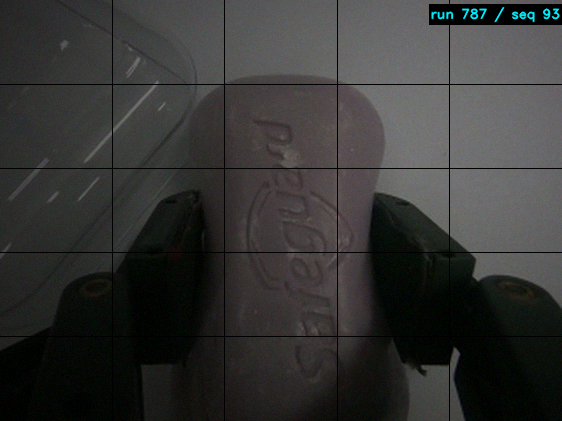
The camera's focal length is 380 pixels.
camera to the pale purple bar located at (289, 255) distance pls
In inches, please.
Estimated at 2.9 inches.

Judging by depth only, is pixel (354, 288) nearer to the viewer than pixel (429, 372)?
yes

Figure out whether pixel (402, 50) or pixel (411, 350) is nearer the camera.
Pixel (411, 350) is closer.

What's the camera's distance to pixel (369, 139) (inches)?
Its depth is about 3.3 inches.

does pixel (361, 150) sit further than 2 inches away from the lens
yes

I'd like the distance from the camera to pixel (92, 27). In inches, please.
The depth is 5.0 inches.

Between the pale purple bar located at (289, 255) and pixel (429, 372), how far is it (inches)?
About 2.1 inches apart.

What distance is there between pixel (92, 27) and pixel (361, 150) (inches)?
roughly 4.3 inches

